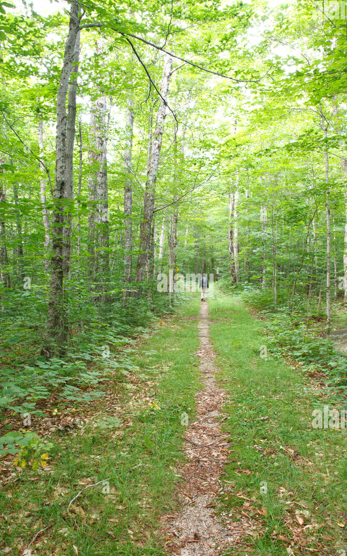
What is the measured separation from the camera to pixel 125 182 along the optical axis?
492 inches

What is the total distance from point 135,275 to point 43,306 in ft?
21.7

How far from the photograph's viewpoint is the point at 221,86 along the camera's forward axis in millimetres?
15108

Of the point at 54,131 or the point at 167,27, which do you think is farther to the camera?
the point at 54,131

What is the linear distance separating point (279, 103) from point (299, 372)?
268 inches

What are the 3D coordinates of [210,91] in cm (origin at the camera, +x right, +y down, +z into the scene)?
(202, -972, 1651)

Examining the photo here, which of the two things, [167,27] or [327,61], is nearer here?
[327,61]

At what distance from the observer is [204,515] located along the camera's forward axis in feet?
9.88

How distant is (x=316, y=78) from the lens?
5.91 meters

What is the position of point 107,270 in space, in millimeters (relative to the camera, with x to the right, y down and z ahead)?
(-2423, -207, 10979)

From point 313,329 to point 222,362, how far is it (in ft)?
11.3

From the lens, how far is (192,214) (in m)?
18.9

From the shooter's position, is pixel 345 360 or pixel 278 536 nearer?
pixel 278 536

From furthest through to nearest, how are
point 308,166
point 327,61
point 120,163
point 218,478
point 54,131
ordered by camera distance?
point 54,131 > point 120,163 > point 308,166 > point 327,61 > point 218,478

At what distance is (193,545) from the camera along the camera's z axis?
264 centimetres

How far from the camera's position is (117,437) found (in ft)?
14.0

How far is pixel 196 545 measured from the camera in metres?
2.64

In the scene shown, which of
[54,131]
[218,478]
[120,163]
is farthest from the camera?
[54,131]

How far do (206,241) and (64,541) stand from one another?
33.8 m

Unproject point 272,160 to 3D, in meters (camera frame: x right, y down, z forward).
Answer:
(4.16, -4.84, 12.60)

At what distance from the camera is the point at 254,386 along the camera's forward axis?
6.07 metres

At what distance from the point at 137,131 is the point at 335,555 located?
20.4m

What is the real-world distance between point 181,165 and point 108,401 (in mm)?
11198
